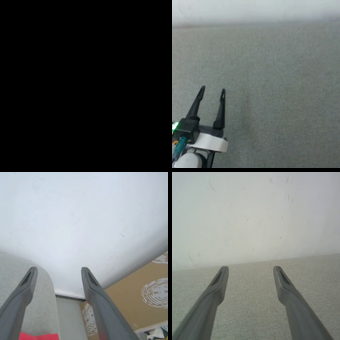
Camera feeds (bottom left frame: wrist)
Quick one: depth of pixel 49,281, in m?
In this image, the depth of pixel 49,281 is roughly 0.419 m.
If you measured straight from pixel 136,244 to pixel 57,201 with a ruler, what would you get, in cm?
The estimated distance from pixel 57,201 to pixel 136,244 is 45.1 cm.
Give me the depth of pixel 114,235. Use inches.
In camera coordinates, pixel 114,235 has a depth of 21.1 in.
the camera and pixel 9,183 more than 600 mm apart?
No.
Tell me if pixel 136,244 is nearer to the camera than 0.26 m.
No.
